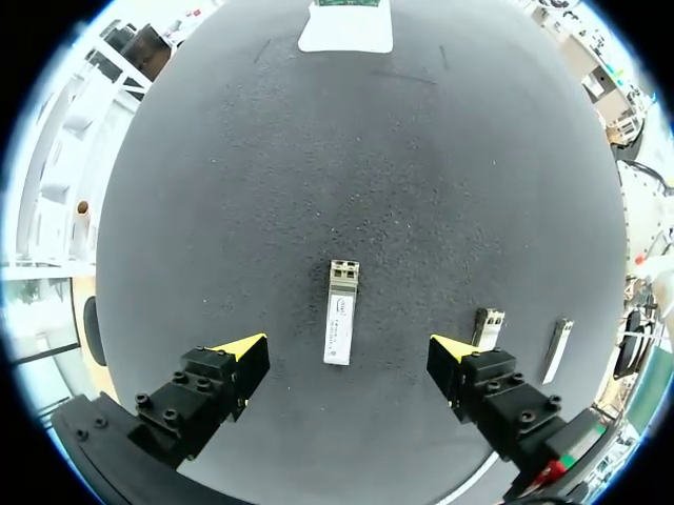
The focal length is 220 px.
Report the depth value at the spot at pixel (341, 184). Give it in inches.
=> 4.7 inches.
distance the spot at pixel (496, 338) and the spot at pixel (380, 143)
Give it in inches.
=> 5.5 inches.
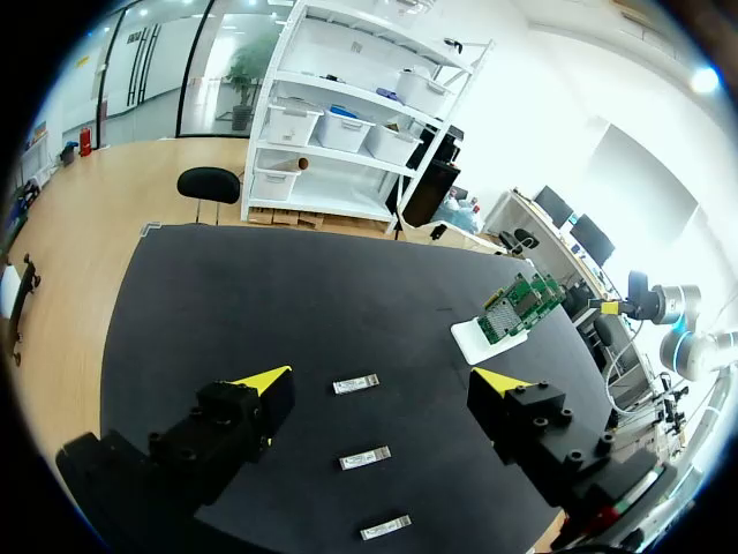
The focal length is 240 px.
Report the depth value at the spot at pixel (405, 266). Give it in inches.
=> 18.9 inches.
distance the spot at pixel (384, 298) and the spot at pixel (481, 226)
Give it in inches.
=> 81.6 inches.
